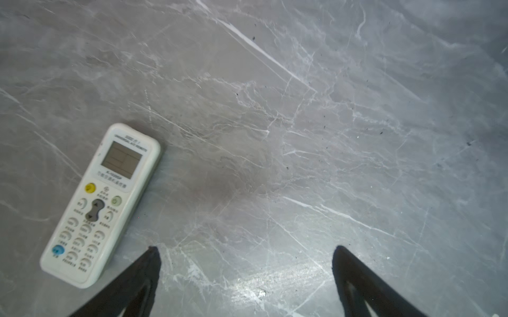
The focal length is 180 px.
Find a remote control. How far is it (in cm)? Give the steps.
Pixel: (100, 205)
Opposite edges: (74, 192), (128, 220)
Size in pixels = √((128 − 74)² + (220 − 192)²) = 61 px
Actual size ≈ 5.1 cm
Depth = focal length × actual size / size in pixels = 180 × 5.1 / 61 = 15.0 cm
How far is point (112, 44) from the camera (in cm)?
19.1
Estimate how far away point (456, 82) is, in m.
0.21
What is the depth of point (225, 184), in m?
0.18
